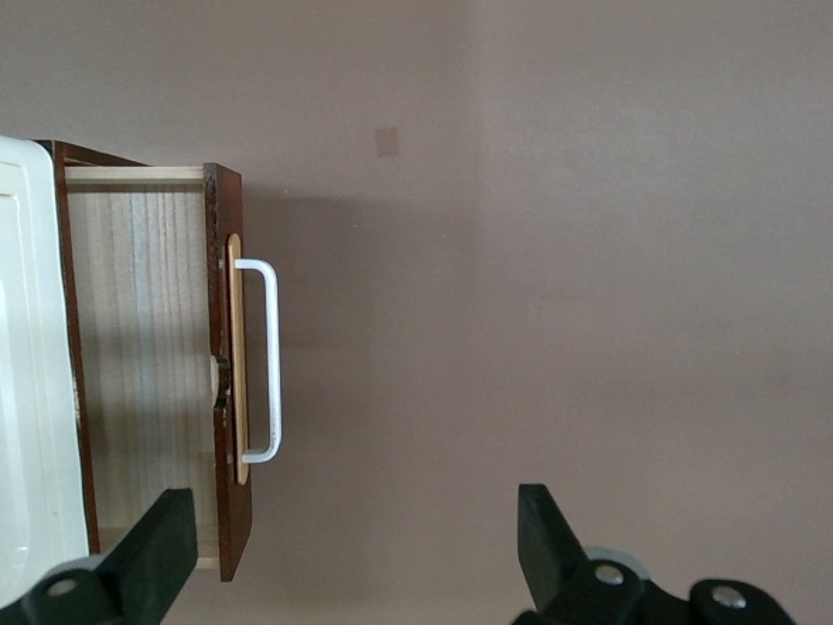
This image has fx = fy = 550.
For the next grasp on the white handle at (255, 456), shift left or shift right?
left
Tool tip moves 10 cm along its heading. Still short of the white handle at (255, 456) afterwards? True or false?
true
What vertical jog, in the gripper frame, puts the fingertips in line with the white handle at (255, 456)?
down: 12.7 cm
